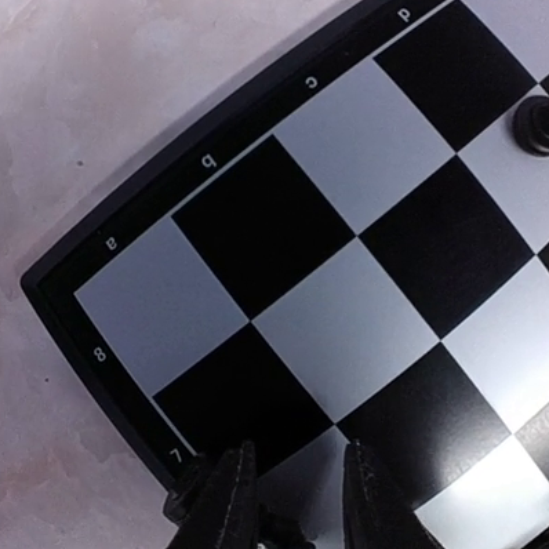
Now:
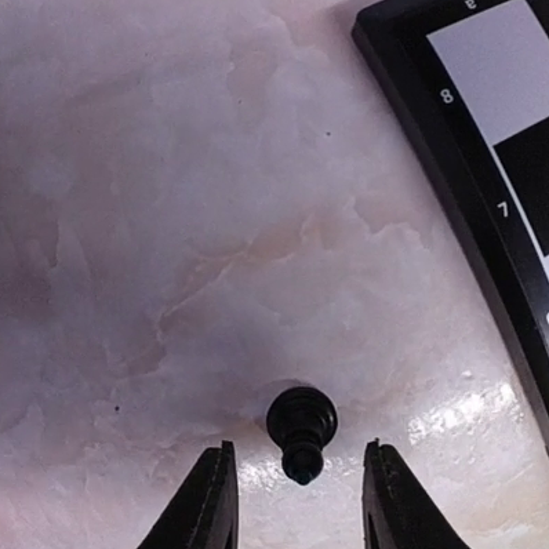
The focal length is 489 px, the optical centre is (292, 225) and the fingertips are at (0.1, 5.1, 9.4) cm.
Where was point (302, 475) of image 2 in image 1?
out of view
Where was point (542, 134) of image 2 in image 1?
[211, 371]
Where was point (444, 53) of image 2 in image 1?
[92, 308]
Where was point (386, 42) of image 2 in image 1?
[41, 308]
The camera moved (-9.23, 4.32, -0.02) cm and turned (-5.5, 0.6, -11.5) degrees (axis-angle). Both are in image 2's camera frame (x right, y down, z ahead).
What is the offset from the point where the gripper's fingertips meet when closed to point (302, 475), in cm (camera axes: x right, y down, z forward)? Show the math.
In image 1: out of view, so can't triangulate
Depth: about 9.9 cm
Right of the camera: about 0.2 cm
Down from the camera: about 5.6 cm
From the fingertips = (right, down, depth) - fingertips = (0.2, 5.6, 9.9) - (0.1, 5.1, 9.4) = (0.1, 0.5, 0.5) cm
Between the fingers? yes
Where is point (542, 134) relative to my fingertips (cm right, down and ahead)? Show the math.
In image 1: (211, 371)
Lens distortion: too large to triangulate
Depth: about 11.4 cm
Right of the camera: about 6.5 cm
Down from the camera: about -2.4 cm
From the fingertips = (right, down, depth) - fingertips = (6.5, -2.4, 11.4) - (0.1, 5.1, 9.4) = (6.4, -7.5, 2.0) cm
Between the fingers? no
